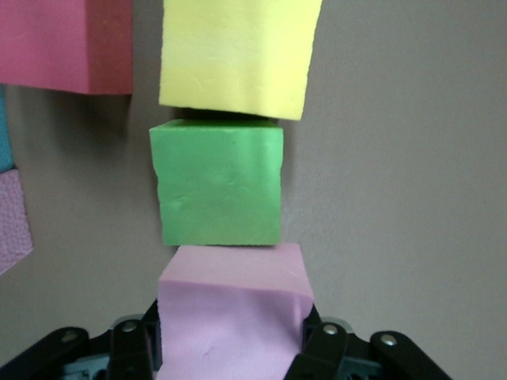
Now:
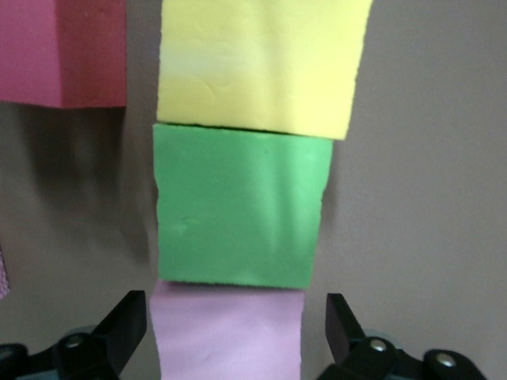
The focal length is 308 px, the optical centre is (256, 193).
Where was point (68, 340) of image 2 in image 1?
on the gripper
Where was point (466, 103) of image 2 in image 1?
[415, 94]
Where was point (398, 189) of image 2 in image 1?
[359, 166]
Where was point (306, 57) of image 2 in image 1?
[270, 58]
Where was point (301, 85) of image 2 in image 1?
[266, 78]
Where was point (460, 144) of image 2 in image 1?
[411, 128]
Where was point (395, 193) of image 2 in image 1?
[357, 169]
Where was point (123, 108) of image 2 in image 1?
[130, 94]
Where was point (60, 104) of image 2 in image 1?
[87, 92]
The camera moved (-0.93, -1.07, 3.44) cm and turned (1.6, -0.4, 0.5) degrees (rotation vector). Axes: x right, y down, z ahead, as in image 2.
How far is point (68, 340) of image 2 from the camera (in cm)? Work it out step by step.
Same point in image 1: it moves with the camera, so can't triangulate
Estimated depth ≈ 10.4 cm
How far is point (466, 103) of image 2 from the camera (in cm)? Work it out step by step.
Same point in image 1: (415, 94)
Lens distortion: small
With the camera's turn undone = (415, 94) rotated by (-1.6, 0.4, -0.5) degrees = (416, 102)
Parallax in x = 416 - 466 = -50 px
Pixels from centre = 416 - 256 = 160 px
Depth = (focal length × move right - pixels from centre × move ahead) / parallax = (308 × (-0.93) - 160 × 3.44) / (-50) = (-286.44 - 550.4) / (-50) = -836.84 / (-50) = 16.7 cm
